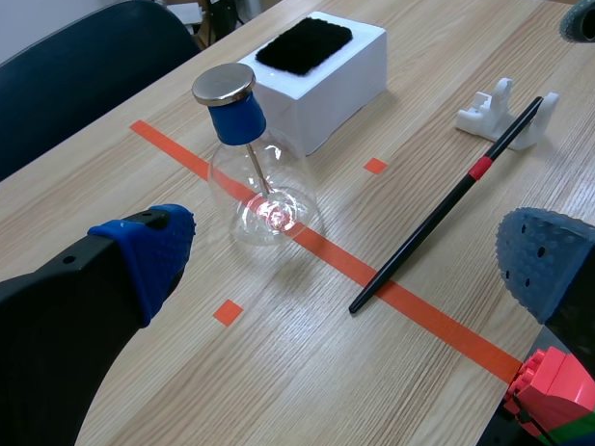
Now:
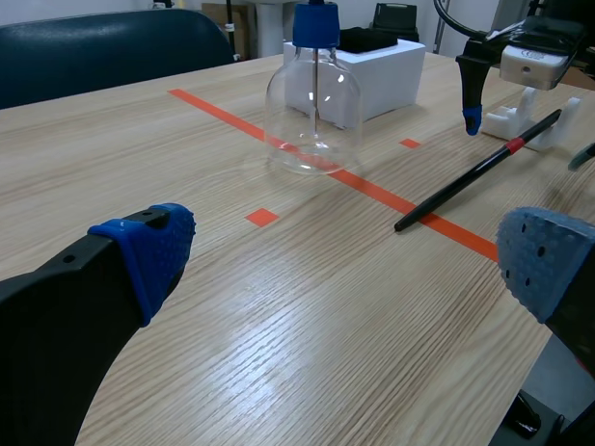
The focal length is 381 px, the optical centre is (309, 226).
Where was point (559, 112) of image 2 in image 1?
[538, 103]
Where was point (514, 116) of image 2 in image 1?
[488, 112]
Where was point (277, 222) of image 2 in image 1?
[241, 317]
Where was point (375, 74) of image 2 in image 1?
[329, 91]
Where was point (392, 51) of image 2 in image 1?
[346, 56]
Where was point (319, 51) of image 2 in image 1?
[246, 141]
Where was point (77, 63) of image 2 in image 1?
[37, 109]
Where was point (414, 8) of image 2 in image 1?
out of view
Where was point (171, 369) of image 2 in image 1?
out of view
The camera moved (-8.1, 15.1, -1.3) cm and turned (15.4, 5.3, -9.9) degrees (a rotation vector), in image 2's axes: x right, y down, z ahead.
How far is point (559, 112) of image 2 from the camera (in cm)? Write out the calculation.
Match in image 1: (538, 103)
Lens distortion: small
With the camera's turn undone = (538, 103) rotated by (-15.4, -5.3, 9.9) degrees = (493, 247)
Shift in y = 247 - 112 = 135 px
Pixels from centre = 247 - 226 = 21 px
Depth = (focal length * move down - pixels from centre * move ahead) / shift = (381 * 15.1 - 21 * (-1.3)) / 135 = (5753.1 - (-27.3)) / 135 = 5780.4 / 135 = 42.8 cm
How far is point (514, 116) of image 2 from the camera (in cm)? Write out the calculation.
Match in image 1: (488, 112)
Lens distortion: small
With the camera's turn undone = (488, 112) rotated by (-15.4, -5.3, 9.9) degrees = (449, 246)
Shift in y = 246 - 116 = 130 px
Pixels from centre = 246 - 226 = 20 px
Depth = (focal length * move down - pixels from centre * move ahead) / shift = (381 * 15.1 - 20 * (-1.3)) / 130 = (5753.1 - (-26)) / 130 = 5779.1 / 130 = 44.5 cm
